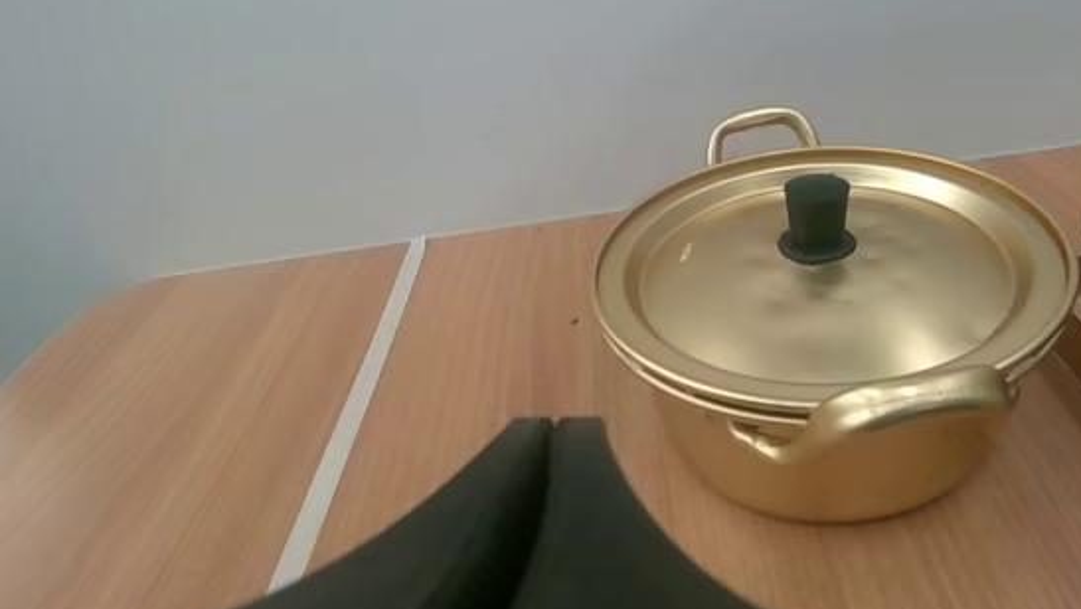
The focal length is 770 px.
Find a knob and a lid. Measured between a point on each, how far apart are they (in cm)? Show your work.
Knob: pixel (815, 220), depth ≈ 26.8 cm
Lid: pixel (900, 295), depth ≈ 25.5 cm
Offset across the image ≈ 3.6 cm
Depth offset = 26.8 - 25.5 = 1.3 cm
Total distance = sqrt(offset across the image^2 + depth offset^2) = sqrt(3.6^2 + 1.3^2) = 3.8 cm
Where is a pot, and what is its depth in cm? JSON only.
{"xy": [870, 471], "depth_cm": 23.8}
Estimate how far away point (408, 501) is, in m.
0.306
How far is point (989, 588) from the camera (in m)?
0.241
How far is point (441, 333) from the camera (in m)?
0.409
